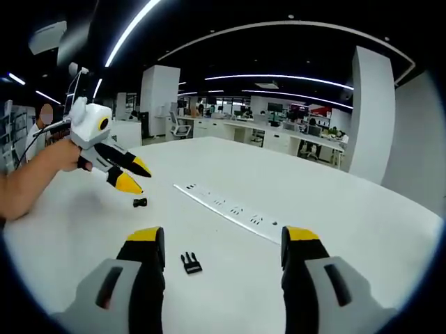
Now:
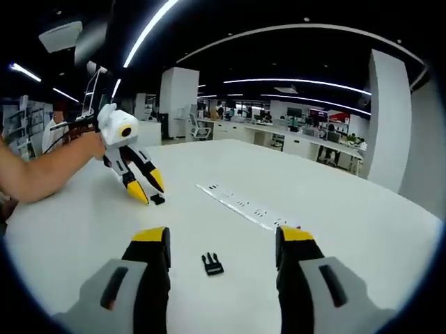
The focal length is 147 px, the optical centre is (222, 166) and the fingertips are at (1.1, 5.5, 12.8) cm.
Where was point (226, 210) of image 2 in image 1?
[204, 210]
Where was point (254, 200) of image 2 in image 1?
[233, 197]
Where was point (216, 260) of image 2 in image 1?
[194, 259]
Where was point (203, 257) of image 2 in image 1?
[182, 257]
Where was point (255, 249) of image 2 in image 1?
[233, 247]
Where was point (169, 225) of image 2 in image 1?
[161, 225]
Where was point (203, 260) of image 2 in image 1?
[182, 260]
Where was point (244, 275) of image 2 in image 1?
[224, 273]
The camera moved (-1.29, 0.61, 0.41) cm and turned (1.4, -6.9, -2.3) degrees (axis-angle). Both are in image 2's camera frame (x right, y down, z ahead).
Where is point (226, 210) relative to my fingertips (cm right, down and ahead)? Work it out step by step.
In image 1: (204, 210)
Lens distortion: small
Without the rotation = (204, 210) rotated by (-1.4, 6.9, 2.3) degrees = (220, 213)
Shift in x = 220 - 226 = -6 px, too small to triangulate
Depth ≈ 26.6 cm
Right of the camera ≈ 0.8 cm
Down from the camera ≈ 8.2 cm
Offset = (right, down, depth) - fingertips = (0.8, 8.2, 26.6) - (1.1, 5.5, 12.8) = (-0.3, 2.7, 13.8) cm
Between the fingers? no
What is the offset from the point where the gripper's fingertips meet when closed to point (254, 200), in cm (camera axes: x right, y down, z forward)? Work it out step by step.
In image 1: (233, 197)
Lens distortion: small
Without the rotation = (233, 197) rotated by (-1.4, 6.9, 2.3) degrees = (250, 202)
Shift in x = 250 - 254 = -4 px, too small to triangulate
Depth ≈ 29.8 cm
Right of the camera ≈ 6.8 cm
Down from the camera ≈ 7.0 cm
Offset = (right, down, depth) - fingertips = (6.8, 7.0, 29.8) - (1.1, 5.5, 12.8) = (5.7, 1.5, 17.0) cm
Between the fingers? no
